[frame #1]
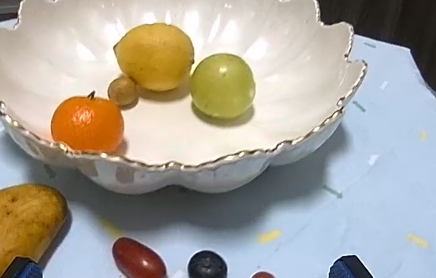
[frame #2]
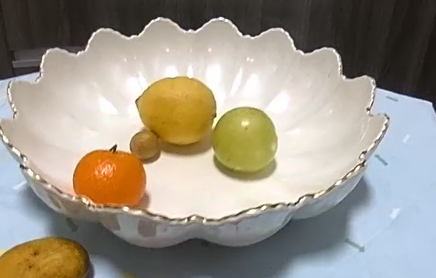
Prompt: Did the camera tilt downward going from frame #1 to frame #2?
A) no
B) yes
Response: A) no

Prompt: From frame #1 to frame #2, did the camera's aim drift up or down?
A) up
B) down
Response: A) up

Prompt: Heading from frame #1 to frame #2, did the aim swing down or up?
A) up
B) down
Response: A) up

